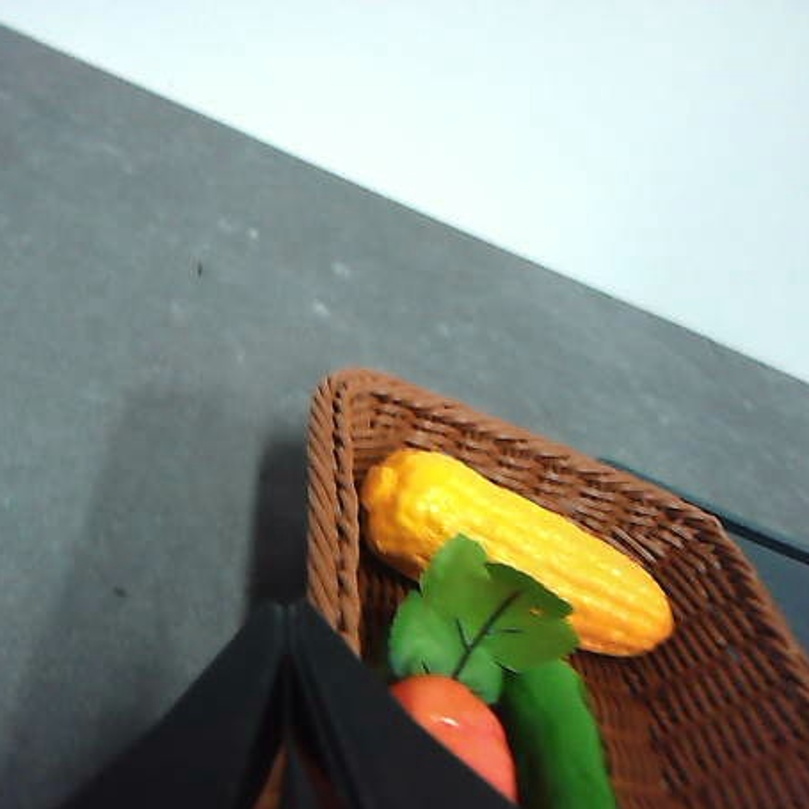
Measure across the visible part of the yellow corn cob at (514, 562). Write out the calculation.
Physical span ≈ 13.1 cm
Opposite edges: (366, 481), (659, 641)
Span in pixels = √((659 - 366)² + (641 - 481)²) = 334 px
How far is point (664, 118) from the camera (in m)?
0.70
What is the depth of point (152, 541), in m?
0.29
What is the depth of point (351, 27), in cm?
65.9
